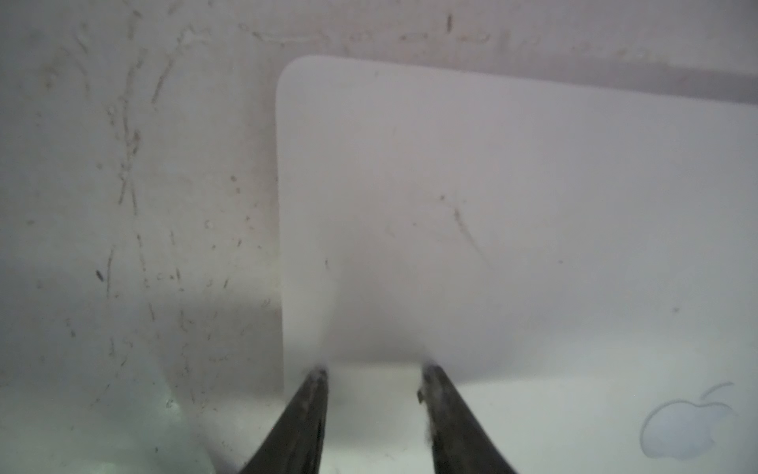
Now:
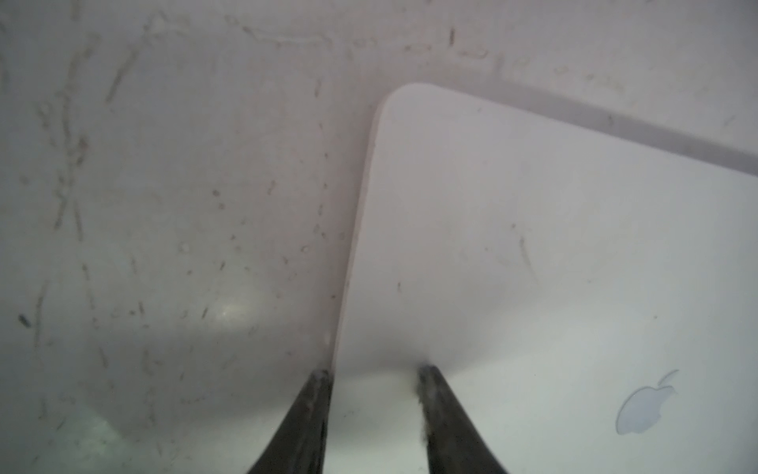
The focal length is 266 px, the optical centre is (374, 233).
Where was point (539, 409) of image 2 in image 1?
[537, 432]
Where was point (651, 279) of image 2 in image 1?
[683, 290]
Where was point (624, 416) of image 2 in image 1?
[665, 458]
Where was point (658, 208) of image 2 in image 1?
[681, 203]
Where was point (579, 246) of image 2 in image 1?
[567, 249]
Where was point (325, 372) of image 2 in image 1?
moved
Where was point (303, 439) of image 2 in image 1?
on the gripper
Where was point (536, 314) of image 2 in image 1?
[518, 324]
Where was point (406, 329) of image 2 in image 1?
[367, 330]
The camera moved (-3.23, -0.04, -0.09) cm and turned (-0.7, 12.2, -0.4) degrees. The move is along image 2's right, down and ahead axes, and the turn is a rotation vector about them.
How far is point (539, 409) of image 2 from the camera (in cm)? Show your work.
In image 1: (537, 432)
Lens distortion: small, but non-square pixels can throw off triangulation
Depth ≈ 11.4 cm
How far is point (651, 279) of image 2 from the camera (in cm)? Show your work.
In image 1: (683, 290)
Lens distortion: small
Corrected for the turn = (683, 290) rotated by (0.7, -12.2, 0.4) degrees = (574, 278)
Shift in x = 574 - 651 = -77 px
Pixels from centre = 574 - 374 = 200 px
Depth = (focal length · move right - pixels from centre · move ahead) / shift = (266 · (-3.23) - 200 · (-0.09)) / (-77) = (-859.18 - (-18)) / (-77) = -841.18 / (-77) = 10.9 cm
